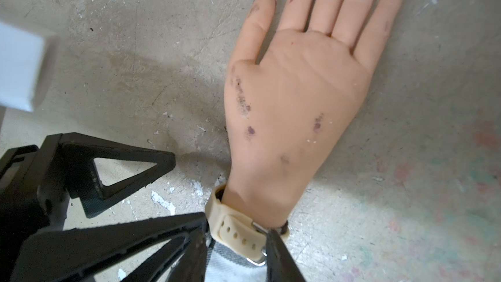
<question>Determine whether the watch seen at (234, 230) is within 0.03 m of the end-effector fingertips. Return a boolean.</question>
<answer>true</answer>
